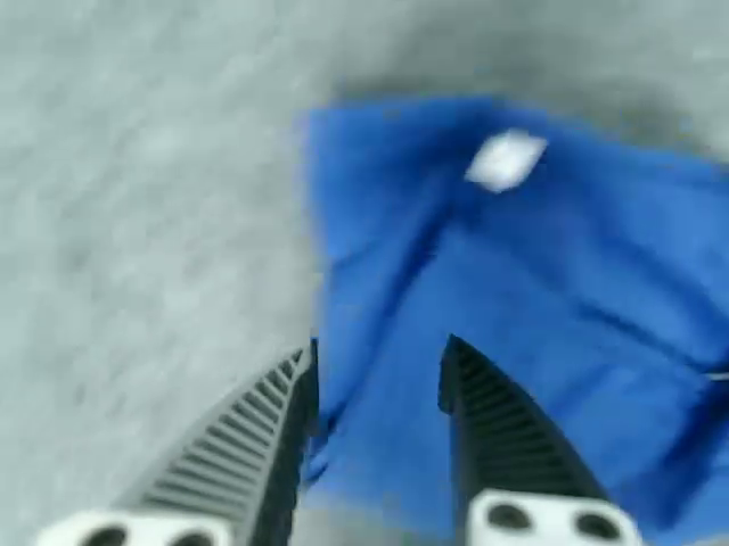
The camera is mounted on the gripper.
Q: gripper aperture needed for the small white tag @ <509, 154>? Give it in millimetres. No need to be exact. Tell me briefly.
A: 21 millimetres wide.
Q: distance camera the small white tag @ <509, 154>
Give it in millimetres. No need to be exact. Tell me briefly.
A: Its depth is about 190 millimetres.
